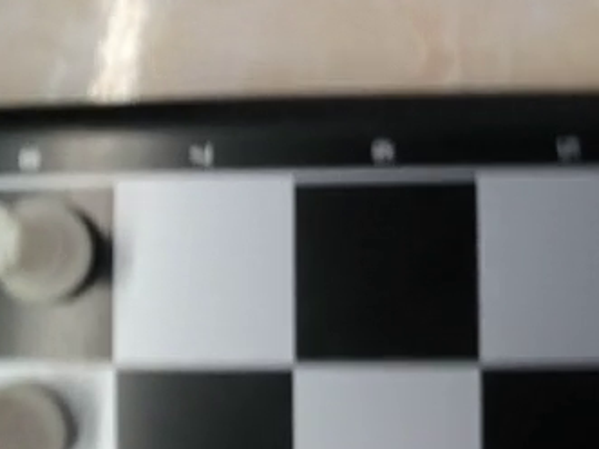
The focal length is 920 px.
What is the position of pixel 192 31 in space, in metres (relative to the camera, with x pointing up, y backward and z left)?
(0.038, -0.178, 0.021)

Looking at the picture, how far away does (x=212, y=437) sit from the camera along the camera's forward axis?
6.13 inches

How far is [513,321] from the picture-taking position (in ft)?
0.497

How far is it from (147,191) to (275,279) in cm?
2.7

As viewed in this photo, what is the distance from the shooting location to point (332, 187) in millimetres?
157

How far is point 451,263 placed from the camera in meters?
0.153

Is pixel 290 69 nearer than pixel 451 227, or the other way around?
pixel 451 227

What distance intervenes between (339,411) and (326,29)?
72 millimetres

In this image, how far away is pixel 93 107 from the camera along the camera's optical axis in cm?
16.4

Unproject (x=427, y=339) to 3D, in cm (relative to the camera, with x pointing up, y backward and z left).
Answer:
(-1.9, -15.3, -2.1)

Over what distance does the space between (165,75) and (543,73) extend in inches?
2.86

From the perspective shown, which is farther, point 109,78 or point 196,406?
point 109,78

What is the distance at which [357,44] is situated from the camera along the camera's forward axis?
174mm

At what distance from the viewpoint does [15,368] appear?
0.161 meters

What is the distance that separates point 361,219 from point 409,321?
0.062 ft

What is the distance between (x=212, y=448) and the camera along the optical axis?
0.155 metres

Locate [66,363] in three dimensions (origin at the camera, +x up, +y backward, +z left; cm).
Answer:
(-2.4, -16.0, 4.1)

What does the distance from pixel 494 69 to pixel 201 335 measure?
7.4cm

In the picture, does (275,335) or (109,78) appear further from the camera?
(109,78)

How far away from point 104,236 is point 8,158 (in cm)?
2.4

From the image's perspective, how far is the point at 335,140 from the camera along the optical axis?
157 mm
